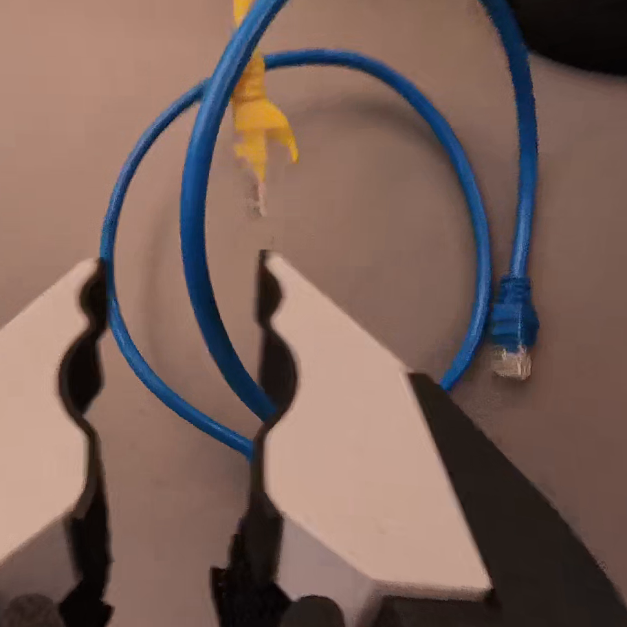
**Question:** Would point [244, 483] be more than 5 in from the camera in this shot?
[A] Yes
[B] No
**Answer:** [A]

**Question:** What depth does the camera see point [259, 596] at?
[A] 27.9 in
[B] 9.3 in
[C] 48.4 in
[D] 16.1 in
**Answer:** [B]

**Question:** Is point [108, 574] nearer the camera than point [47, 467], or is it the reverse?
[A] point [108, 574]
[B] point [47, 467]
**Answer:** [B]

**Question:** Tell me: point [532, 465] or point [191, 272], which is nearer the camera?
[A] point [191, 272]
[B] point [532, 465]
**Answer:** [A]

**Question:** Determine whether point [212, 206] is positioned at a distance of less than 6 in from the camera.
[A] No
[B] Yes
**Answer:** [A]

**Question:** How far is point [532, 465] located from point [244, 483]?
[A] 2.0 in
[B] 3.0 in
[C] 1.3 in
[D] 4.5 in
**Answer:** [D]

